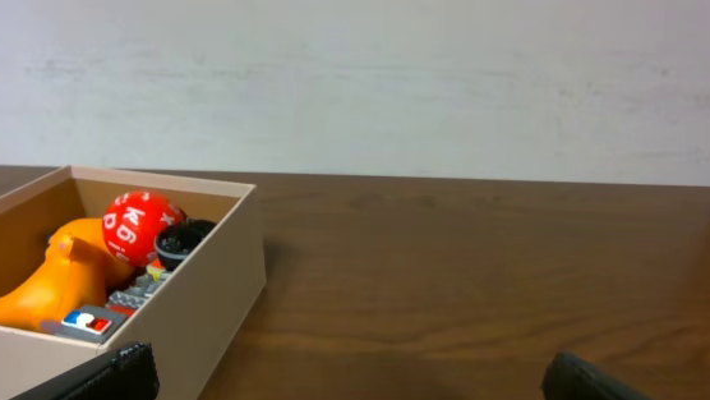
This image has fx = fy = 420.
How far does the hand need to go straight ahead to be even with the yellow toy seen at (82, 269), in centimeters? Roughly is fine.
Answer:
18 cm
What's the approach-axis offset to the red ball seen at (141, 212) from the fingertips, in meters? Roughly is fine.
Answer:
0.22 m
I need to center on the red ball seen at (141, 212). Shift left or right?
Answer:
left
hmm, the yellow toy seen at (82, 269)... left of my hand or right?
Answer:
left
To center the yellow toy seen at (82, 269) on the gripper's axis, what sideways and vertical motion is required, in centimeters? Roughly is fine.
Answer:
19 cm to the left / 8 cm down
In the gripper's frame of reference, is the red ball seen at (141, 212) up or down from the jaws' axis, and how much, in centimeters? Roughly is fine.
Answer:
5 cm down
